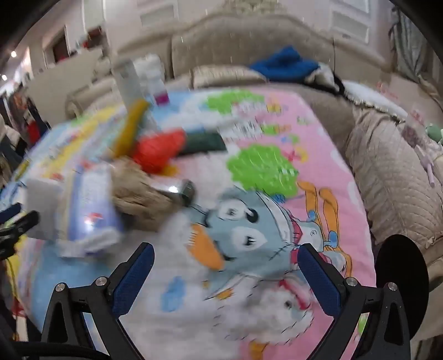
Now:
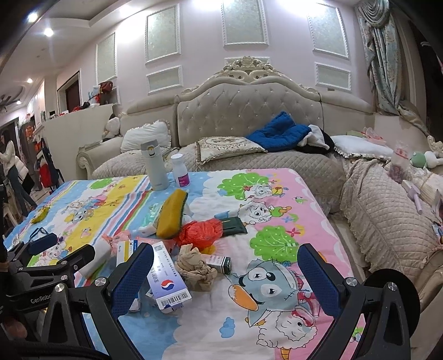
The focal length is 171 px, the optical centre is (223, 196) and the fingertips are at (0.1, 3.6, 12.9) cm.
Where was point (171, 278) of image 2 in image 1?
[100, 210]
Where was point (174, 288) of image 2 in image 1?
[100, 226]
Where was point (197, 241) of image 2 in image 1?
[148, 158]
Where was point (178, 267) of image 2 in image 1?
[112, 193]
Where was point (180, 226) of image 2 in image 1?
[134, 142]
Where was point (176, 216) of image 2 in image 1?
[130, 130]
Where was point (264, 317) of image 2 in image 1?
[231, 284]
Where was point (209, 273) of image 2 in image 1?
[154, 203]
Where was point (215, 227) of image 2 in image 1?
[175, 138]
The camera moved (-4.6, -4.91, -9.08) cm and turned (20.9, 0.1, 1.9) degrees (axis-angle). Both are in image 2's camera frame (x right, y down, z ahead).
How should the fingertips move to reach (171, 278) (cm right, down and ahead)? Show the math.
Match in image 1: (100, 210)
Lens distortion: too large to triangulate
Estimated depth ≈ 20.9 cm
Right of the camera ≈ -7.1 cm
Down from the camera ≈ 11.2 cm
From the fingertips = (right, down, depth) - fingertips = (-7.1, 11.2, 20.9) - (0.1, 3.6, 12.9) = (-7.2, 7.6, 8.0) cm
Between the fingers? no
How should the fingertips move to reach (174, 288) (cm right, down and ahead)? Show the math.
Match in image 1: (100, 226)
Lens distortion: too large to triangulate
Estimated depth ≈ 19.3 cm
Right of the camera ≈ -6.3 cm
Down from the camera ≈ 11.9 cm
From the fingertips = (right, down, depth) - fingertips = (-6.3, 11.9, 19.3) - (0.1, 3.6, 12.9) = (-6.4, 8.3, 6.4) cm
Between the fingers? no
